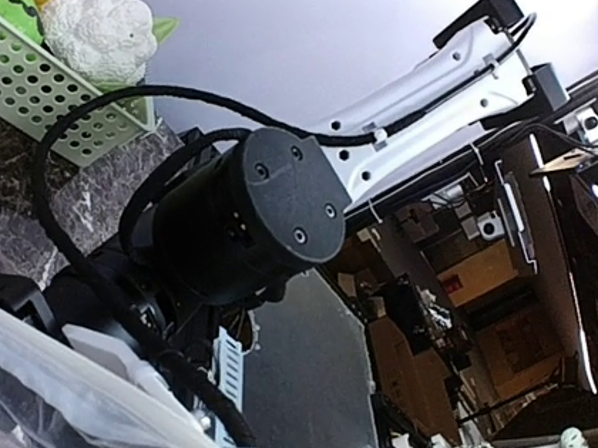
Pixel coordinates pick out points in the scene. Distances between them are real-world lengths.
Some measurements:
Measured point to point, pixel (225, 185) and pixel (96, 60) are 10.9 inches apart.
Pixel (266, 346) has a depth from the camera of 23.0 inches.
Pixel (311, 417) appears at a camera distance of 23.2 inches.
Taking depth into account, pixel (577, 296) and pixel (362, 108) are 221.1 inches apart.
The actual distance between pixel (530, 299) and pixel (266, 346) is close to 206.0 inches.
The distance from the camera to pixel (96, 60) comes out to 14.6 inches.
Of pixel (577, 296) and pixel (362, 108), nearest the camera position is pixel (362, 108).
